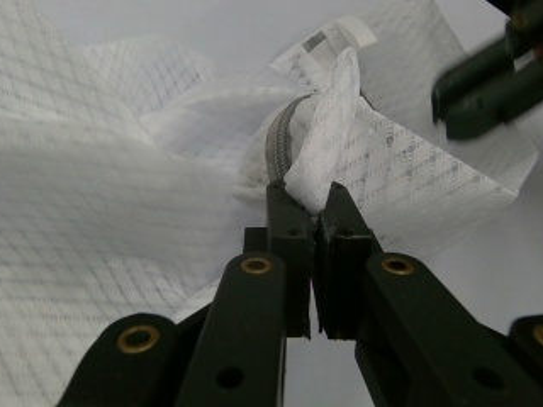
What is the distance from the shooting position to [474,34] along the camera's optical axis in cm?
32.5

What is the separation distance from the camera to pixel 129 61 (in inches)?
7.44

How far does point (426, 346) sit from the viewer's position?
0.172 feet

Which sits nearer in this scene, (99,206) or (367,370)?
(367,370)

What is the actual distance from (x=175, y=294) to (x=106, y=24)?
150 mm

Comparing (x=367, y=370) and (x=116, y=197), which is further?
(x=116, y=197)

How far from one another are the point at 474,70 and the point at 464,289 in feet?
0.376

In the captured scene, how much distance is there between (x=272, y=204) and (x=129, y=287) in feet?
0.265

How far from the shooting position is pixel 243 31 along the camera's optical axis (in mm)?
230

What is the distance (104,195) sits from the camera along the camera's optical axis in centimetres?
14.8

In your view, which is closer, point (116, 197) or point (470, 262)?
point (116, 197)

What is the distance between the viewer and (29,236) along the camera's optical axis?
0.139m

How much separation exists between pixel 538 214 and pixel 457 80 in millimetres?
148

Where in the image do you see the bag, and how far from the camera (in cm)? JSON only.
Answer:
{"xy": [34, 194], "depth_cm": 14.1}

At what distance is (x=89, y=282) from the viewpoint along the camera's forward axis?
14.1 centimetres

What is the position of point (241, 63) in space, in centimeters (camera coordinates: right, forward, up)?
(-1.8, 21.8, 8.3)

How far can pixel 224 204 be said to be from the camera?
168 mm

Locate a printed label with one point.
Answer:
(323, 41)

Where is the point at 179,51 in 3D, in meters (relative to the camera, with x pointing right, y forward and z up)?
(-0.051, 0.203, 0.084)
